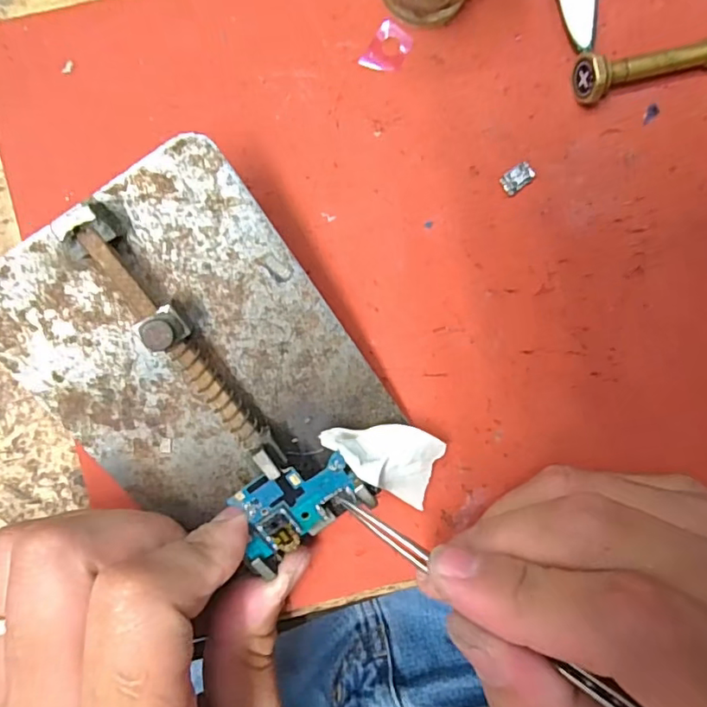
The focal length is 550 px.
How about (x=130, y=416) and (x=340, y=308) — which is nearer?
(x=130, y=416)

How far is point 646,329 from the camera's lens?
0.18 m

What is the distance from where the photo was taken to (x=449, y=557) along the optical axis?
0.463 ft

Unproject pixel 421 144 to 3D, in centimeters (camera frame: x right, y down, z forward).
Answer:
(2.2, -6.8, 18.0)

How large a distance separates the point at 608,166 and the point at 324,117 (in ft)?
0.31

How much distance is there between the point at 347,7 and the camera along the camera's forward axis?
0.581ft

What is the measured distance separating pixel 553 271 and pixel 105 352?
0.14 metres

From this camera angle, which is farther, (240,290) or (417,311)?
(417,311)

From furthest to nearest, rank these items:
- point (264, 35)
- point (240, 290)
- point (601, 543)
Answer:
point (264, 35)
point (240, 290)
point (601, 543)

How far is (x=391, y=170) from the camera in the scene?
0.18 metres

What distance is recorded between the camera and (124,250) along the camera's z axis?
0.478 ft

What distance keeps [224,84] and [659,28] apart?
0.14m

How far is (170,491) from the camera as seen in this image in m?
0.17

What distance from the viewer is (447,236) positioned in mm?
182

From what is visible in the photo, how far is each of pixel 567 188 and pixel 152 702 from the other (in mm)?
185

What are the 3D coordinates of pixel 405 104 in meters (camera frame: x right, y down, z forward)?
(0.017, -0.081, 0.180)

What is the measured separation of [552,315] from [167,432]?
128 millimetres

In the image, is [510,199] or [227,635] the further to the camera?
[510,199]

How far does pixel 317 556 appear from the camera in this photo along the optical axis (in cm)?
18.3

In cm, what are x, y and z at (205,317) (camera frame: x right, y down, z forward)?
(-4.2, -1.0, 15.6)

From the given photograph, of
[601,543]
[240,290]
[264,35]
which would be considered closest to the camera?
[601,543]

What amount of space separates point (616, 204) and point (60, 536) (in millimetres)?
190

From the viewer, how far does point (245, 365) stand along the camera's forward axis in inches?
6.36
